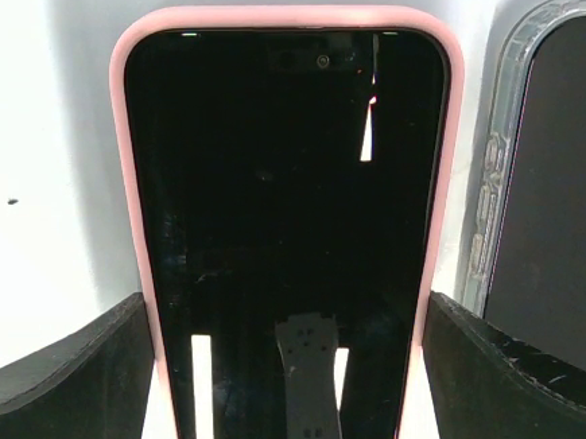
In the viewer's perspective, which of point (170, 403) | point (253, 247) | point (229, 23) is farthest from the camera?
point (170, 403)

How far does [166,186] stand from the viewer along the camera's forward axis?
12.0 cm

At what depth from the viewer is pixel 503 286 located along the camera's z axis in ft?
0.494

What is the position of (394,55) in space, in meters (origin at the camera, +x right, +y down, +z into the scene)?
(0.021, -0.034, 0.112)

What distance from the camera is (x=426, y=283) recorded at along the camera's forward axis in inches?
5.43

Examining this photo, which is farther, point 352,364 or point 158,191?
point 352,364

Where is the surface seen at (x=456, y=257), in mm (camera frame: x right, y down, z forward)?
(48, 11, 155)

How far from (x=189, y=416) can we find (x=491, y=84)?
124mm

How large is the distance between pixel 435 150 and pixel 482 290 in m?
0.051

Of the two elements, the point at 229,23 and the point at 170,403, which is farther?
the point at 170,403

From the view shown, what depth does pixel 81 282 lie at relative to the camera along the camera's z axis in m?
0.147

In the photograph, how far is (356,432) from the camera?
0.525 ft

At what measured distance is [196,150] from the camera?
0.117m

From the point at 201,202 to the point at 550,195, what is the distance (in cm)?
9.1

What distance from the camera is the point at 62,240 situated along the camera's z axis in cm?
14.2

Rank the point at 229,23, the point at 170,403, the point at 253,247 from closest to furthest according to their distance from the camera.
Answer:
the point at 229,23 → the point at 253,247 → the point at 170,403

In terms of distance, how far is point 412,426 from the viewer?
0.600 feet

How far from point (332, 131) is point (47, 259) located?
86 mm

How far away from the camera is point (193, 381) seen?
0.147 metres

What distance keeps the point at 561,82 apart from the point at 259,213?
79mm

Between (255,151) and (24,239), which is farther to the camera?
(24,239)

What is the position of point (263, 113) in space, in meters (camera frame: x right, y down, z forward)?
(-0.006, -0.023, 0.115)

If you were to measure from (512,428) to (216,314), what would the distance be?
3.07 inches
